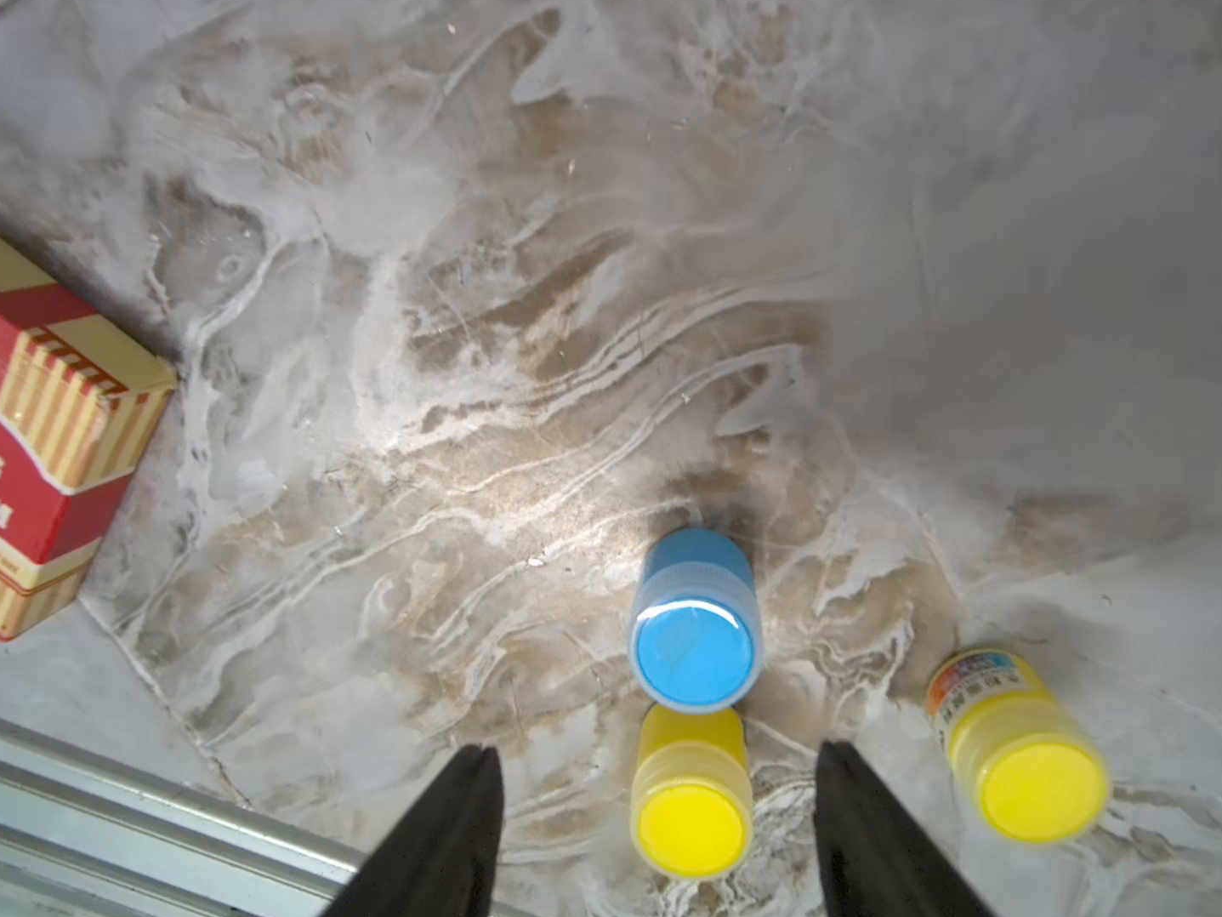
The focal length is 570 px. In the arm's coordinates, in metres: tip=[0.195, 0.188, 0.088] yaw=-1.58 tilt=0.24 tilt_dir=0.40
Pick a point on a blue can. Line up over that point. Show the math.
Blue can: at (693, 646)
Going straight down, the gripper lands at: (680, 625)
Error right in the image ~ 0.003 m
Error up in the image ~ -0.005 m
Image right, in the arm's axes = (cos(yaw), sin(yaw)) = (cos(-1.58), sin(-1.58)) = (-0.009, -1.000)
Image up, in the arm's axes = (-sin(yaw), cos(yaw)) = (1.000, -0.009)
Move = error right * image right + error up * image up = 0.003 * (-0.009, -1.000) + (-0.005) * (1.000, -0.009) = (-0.005, -0.003) m
Goal = tip + move = (0.195, 0.188) + (-0.005, -0.003) = (0.190, 0.185) m
Length of the move = sqrt((-0.005)**2 + (-0.003)**2) = 0.006 m
Lined up before the move (within 0.02 m)? 0.006 < 0.02, so yes
